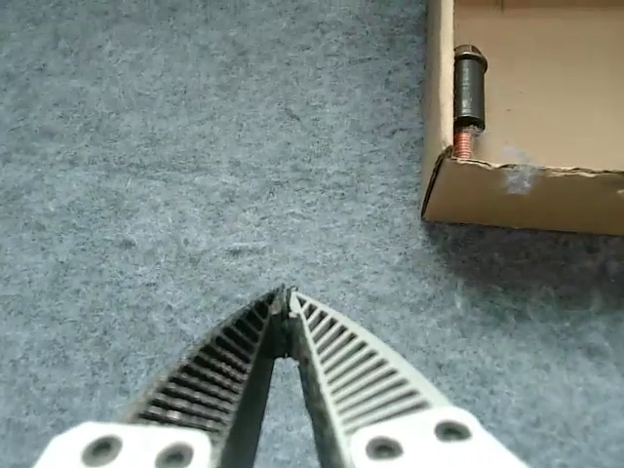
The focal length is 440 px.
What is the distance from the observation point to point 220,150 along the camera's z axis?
21.9cm

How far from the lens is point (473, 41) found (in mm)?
231

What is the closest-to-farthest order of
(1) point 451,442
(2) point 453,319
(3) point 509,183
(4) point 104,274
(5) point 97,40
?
1. (1) point 451,442
2. (3) point 509,183
3. (2) point 453,319
4. (4) point 104,274
5. (5) point 97,40

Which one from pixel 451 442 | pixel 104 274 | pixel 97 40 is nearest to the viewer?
pixel 451 442

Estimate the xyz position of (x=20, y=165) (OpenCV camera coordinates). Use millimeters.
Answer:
(-150, -35, 228)

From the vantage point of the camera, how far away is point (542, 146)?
0.201 metres

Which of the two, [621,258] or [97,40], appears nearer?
[621,258]

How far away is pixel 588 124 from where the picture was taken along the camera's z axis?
20.4 cm

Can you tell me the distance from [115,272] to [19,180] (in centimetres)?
8.0

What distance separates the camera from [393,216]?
19.5cm

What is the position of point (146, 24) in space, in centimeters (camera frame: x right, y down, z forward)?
(-9.9, -12.5, 26.4)

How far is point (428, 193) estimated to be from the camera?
174 millimetres

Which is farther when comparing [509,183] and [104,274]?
[104,274]

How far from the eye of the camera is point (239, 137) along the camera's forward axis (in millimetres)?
222

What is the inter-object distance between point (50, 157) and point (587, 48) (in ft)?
0.920

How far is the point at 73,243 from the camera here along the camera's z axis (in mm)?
205

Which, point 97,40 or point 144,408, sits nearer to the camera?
point 144,408

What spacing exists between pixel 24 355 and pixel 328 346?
0.149m

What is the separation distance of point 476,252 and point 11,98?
262 millimetres

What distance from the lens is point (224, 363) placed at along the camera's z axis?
0.100 metres

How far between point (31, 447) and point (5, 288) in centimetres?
7.2

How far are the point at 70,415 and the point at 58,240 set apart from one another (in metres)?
0.080

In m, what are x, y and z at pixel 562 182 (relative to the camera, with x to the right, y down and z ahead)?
(0.083, -0.017, 0.146)
